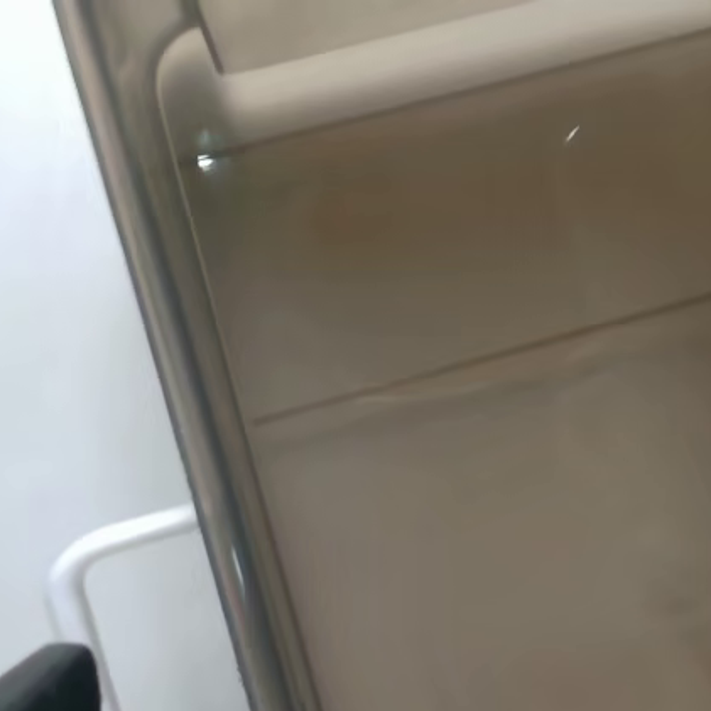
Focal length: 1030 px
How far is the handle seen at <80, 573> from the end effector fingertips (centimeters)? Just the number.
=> 16.6
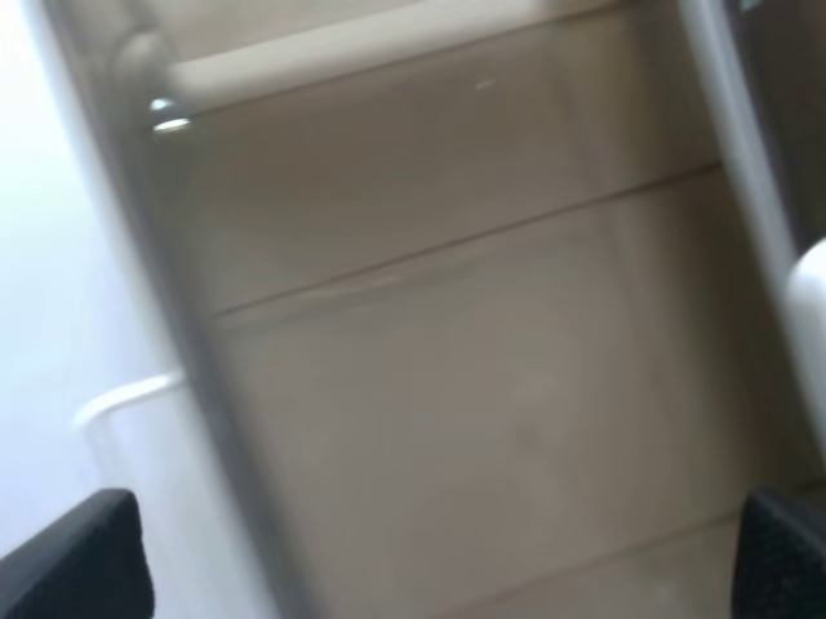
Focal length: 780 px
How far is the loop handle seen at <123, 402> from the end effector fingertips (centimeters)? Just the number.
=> 18.3
